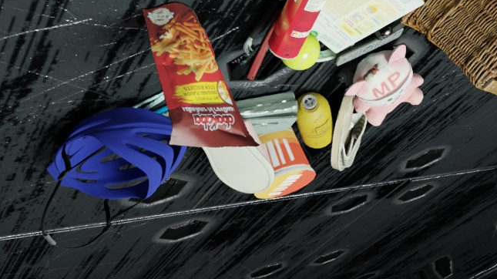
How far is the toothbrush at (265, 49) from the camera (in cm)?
113.0
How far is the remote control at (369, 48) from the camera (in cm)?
122.7
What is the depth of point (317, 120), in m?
1.335
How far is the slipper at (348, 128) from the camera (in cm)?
146.7
